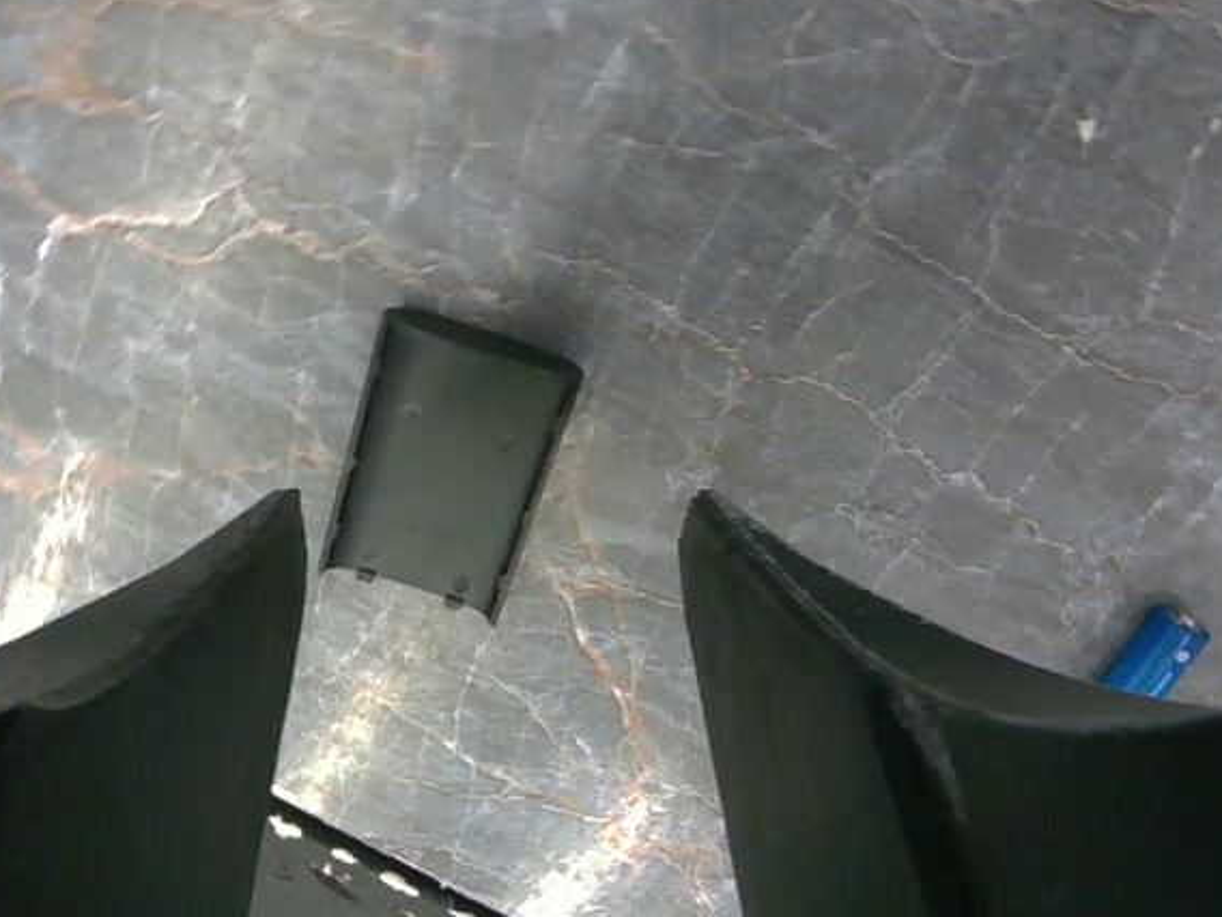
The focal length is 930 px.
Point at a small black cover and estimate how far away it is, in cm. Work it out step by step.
Pixel: (465, 399)
Endpoints: (355, 431), (538, 493)
Size in pixels = sqrt((538 - 355)**2 + (493 - 431)**2) = 193 px
Actual size ~ 3.9 cm
Depth = focal length * actual size / size in pixels = 930 * 3.9 / 193 = 18.8 cm
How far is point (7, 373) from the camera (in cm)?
19.6
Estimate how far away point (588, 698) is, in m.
0.21
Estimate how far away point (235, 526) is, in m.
0.13
